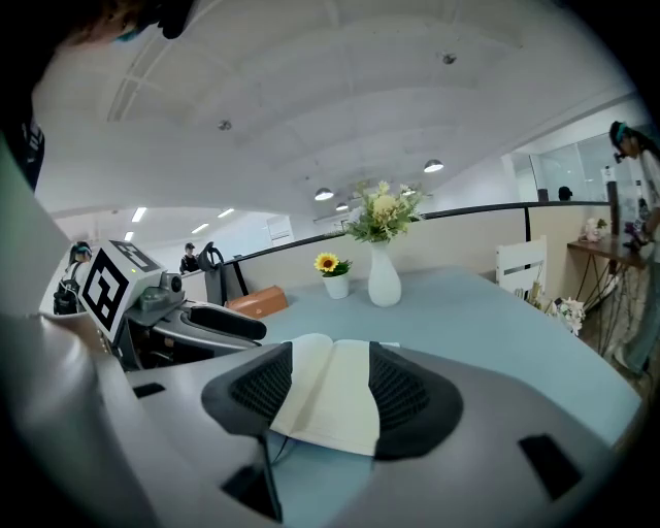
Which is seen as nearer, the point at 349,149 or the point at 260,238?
the point at 349,149

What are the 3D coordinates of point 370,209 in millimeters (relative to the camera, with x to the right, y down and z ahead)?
(113, -156, 395)

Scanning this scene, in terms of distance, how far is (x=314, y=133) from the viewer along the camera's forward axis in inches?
115.22

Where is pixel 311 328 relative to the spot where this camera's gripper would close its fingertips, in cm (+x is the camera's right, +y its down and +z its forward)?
(-4.0, 12.2, 32.6)

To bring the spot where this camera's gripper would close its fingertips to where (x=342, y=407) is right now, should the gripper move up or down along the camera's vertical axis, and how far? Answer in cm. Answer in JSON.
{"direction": "down", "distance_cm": 15.0}

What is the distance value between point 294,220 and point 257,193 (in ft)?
7.284

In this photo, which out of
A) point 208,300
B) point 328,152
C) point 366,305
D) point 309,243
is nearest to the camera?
point 366,305

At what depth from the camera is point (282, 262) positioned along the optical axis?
0.878 metres

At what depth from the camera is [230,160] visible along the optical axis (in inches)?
96.97

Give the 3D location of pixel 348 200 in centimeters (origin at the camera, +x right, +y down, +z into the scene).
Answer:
(81.7, -279.9, 612.9)

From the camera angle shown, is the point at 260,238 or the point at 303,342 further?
the point at 260,238

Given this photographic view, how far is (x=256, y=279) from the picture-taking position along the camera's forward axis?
956 millimetres

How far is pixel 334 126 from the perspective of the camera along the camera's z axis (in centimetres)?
280.4

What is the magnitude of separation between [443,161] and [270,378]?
18.477 feet

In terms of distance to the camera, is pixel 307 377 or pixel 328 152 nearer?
pixel 307 377

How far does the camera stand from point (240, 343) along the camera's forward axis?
4.62 inches

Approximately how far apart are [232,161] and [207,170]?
633 mm

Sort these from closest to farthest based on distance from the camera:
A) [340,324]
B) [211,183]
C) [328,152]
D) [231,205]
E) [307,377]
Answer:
[307,377]
[340,324]
[211,183]
[231,205]
[328,152]

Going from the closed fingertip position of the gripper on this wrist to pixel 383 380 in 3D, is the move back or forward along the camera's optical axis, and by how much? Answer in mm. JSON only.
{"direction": "back", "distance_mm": 29}

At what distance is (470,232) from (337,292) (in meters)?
0.707

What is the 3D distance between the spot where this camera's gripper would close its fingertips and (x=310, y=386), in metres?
0.194

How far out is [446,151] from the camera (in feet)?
10.277

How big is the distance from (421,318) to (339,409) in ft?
0.951

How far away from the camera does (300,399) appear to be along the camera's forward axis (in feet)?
0.669

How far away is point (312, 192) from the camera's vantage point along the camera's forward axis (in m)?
5.143

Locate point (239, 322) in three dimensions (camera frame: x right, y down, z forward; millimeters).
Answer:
(-110, 67, 173)

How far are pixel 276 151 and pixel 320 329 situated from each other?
425.0 centimetres
